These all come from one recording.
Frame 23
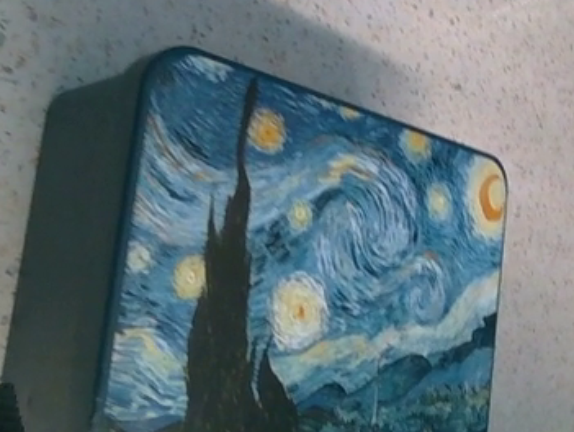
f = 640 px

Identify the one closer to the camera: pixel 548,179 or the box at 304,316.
box at 304,316
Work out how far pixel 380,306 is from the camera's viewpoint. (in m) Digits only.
0.218
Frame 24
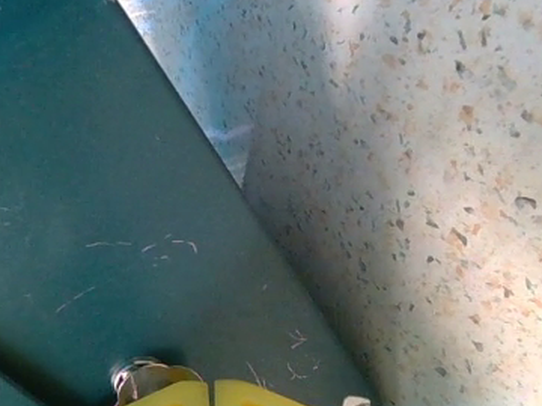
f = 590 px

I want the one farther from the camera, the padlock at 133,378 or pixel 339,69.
pixel 339,69
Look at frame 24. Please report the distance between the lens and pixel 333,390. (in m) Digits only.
0.170
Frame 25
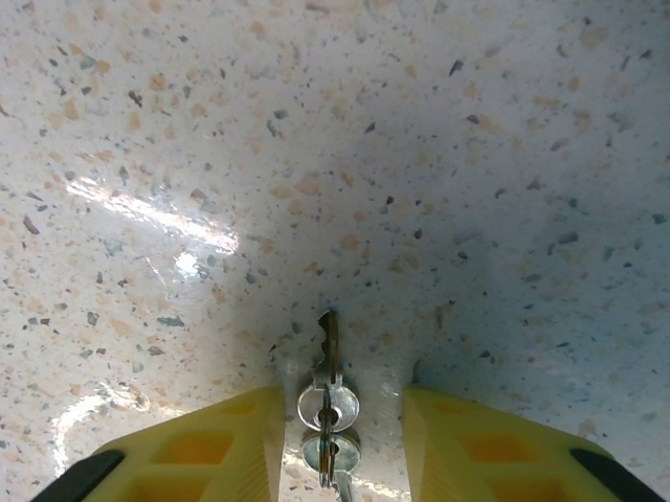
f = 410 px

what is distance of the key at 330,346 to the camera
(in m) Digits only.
0.088
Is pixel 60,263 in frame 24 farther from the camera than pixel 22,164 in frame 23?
No
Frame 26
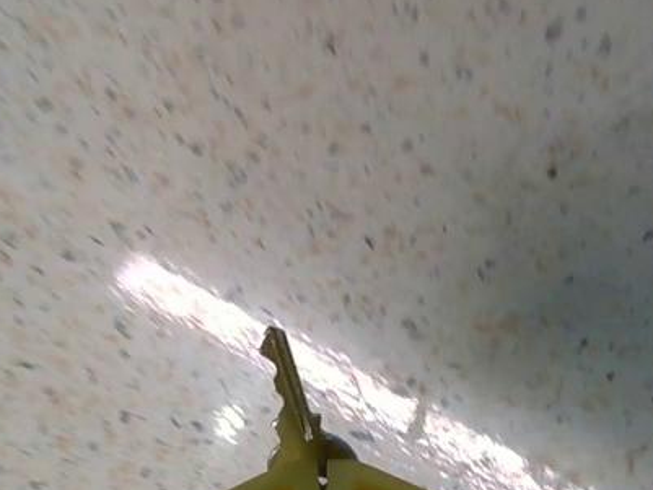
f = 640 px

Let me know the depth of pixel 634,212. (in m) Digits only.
0.126
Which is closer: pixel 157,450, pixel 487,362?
pixel 487,362
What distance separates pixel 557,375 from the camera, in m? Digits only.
0.134
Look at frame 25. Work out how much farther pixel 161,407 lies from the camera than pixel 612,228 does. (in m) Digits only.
0.022
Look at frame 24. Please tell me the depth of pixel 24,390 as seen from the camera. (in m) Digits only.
0.115
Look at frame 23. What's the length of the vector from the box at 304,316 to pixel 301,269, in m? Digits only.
0.015
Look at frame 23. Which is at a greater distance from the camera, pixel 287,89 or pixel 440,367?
pixel 440,367
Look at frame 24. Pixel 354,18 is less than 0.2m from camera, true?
Yes
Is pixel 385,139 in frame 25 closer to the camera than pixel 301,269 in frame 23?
Yes
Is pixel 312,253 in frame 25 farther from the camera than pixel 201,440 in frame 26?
No
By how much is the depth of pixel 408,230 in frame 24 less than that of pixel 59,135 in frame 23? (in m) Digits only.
0.056
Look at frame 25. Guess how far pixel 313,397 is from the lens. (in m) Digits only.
0.093
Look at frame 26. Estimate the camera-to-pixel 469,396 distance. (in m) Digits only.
0.140
